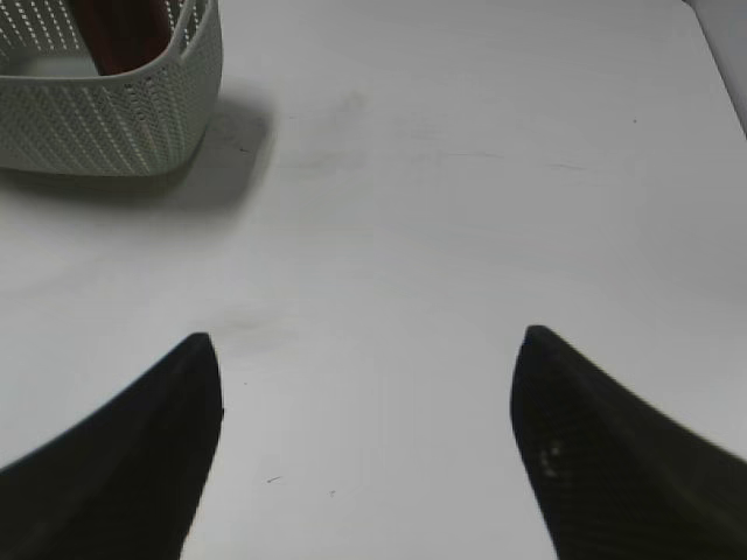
> How far is the fingertip position from the basket located at <117, 111> in cm?
27
